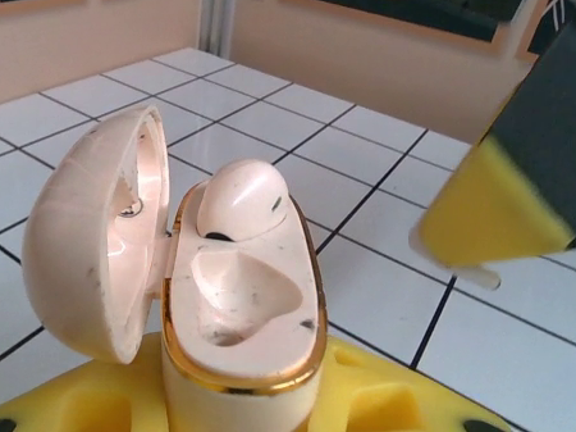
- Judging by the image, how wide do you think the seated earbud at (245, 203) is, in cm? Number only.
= 1.5
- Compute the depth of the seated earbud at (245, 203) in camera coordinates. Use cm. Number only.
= 8.2
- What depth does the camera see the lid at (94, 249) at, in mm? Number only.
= 58
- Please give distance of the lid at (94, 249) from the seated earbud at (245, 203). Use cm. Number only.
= 3.0
